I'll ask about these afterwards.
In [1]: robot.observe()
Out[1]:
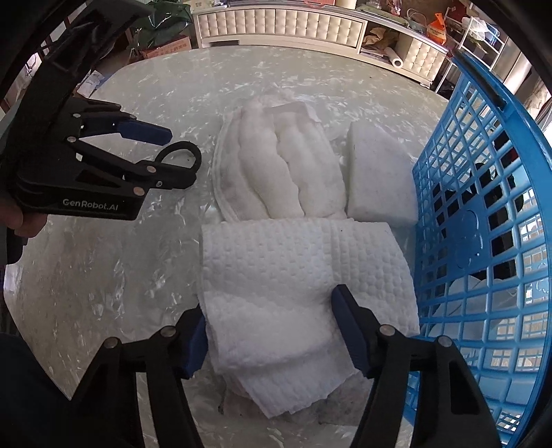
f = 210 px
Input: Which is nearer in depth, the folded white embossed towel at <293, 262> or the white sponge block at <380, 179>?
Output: the folded white embossed towel
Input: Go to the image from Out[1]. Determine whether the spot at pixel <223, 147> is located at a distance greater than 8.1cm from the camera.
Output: yes
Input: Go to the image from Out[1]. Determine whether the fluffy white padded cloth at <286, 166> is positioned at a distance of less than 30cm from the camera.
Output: yes
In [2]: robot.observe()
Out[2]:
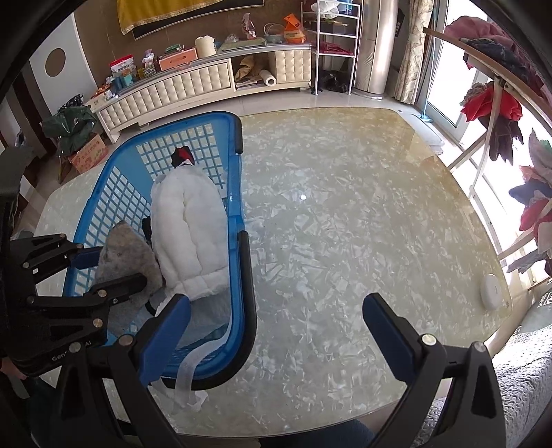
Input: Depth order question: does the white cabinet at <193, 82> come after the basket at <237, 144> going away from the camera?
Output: yes
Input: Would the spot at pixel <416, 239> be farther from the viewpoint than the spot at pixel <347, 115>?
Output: no
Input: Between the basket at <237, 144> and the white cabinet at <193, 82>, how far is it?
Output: 146.1cm
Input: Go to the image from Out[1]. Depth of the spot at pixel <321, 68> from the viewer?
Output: 20.8cm
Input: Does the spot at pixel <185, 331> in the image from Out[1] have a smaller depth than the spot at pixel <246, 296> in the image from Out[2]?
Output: yes
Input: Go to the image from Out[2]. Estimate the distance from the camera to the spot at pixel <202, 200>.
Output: 19.4cm
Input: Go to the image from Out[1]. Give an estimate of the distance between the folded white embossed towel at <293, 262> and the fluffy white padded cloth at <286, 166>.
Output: 7.4cm
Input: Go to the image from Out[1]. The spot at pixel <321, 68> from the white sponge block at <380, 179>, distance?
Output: 18.9cm
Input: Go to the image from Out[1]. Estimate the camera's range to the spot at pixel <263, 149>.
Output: 14.8cm
